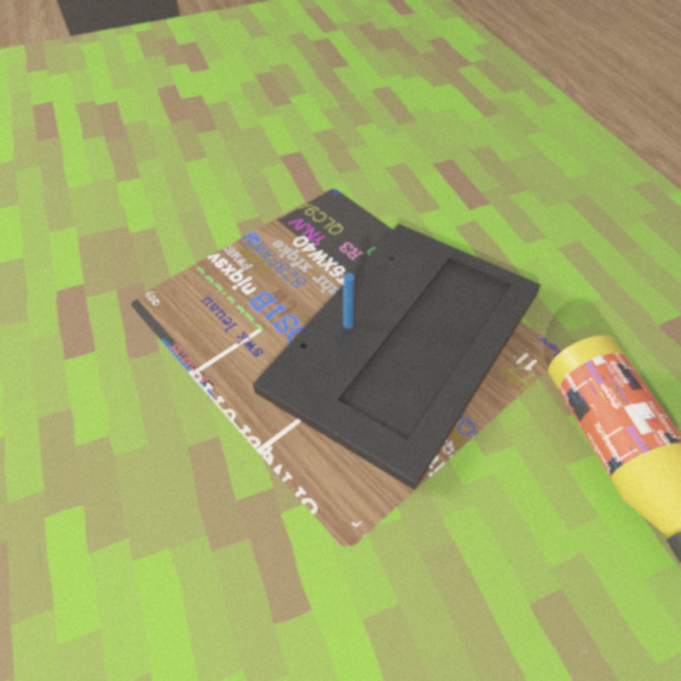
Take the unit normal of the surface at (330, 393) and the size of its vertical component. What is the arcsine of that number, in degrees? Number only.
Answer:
90
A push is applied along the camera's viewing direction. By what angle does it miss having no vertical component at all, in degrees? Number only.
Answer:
53
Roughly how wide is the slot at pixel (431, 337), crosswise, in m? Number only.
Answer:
0.054
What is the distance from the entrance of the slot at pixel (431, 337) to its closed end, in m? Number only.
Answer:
0.004
